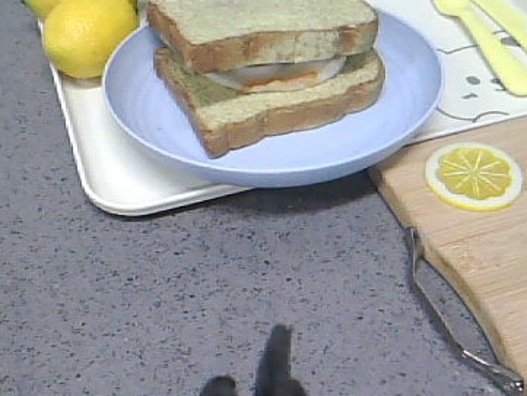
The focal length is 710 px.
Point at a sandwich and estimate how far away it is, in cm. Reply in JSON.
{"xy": [257, 65], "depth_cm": 46.5}
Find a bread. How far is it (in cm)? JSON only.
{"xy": [228, 117], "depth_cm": 44.7}
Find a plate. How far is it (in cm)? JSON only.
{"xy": [137, 101], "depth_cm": 49.1}
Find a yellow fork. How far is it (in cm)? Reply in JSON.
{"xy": [450, 0], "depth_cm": 58.7}
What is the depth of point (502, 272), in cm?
38.6
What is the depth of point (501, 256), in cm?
39.4
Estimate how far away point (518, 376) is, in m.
0.347
